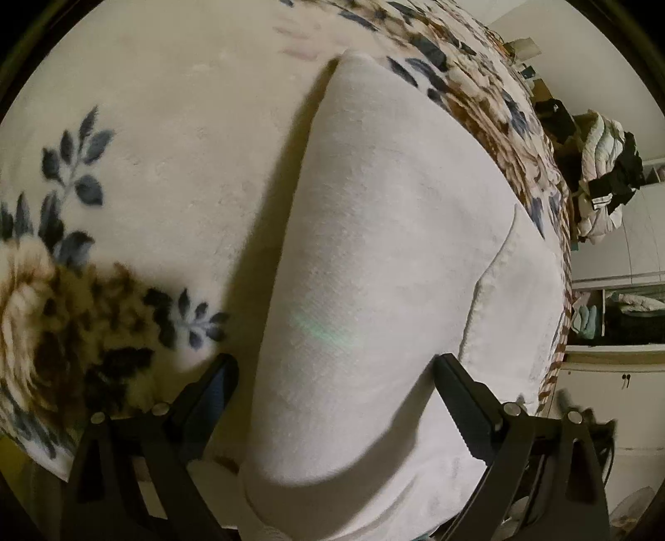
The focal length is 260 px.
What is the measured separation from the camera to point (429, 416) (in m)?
0.12

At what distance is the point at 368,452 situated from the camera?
0.10 m

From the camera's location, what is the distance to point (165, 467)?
42mm

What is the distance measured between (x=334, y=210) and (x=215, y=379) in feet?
0.25

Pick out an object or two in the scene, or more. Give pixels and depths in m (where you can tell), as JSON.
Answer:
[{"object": "folded white pants", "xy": [386, 266]}, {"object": "floral blanket", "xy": [145, 166], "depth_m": 0.070}]

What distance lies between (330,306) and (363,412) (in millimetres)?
45

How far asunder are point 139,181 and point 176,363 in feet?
0.25

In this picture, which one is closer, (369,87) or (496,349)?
(369,87)

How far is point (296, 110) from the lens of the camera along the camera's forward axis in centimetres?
9.2

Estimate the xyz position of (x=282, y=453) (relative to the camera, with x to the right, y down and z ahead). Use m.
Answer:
(-0.019, 0.064, 0.078)

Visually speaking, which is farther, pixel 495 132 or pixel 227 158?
pixel 495 132

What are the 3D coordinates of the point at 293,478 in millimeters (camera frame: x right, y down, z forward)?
(-16, 78, 78)

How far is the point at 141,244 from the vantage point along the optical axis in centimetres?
7.5

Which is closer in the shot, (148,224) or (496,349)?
(148,224)

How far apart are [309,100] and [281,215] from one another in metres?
0.06

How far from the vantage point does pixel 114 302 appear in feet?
0.25

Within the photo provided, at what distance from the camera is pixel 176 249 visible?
0.08 metres

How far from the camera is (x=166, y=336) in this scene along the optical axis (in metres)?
0.09
